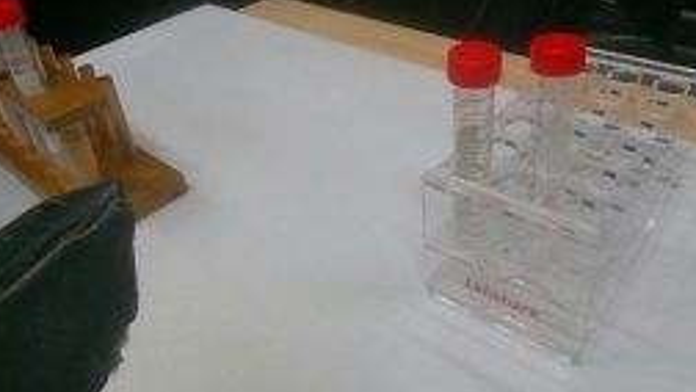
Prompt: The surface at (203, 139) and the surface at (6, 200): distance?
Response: 13.5 cm

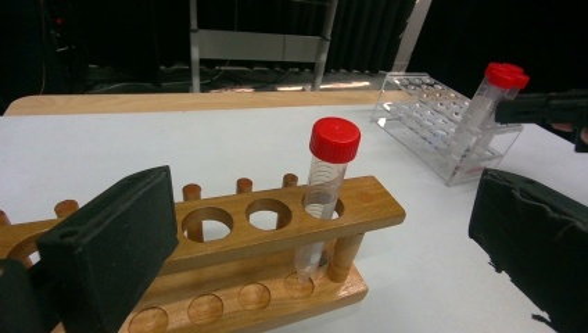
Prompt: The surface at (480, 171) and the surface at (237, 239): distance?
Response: 33.3 cm

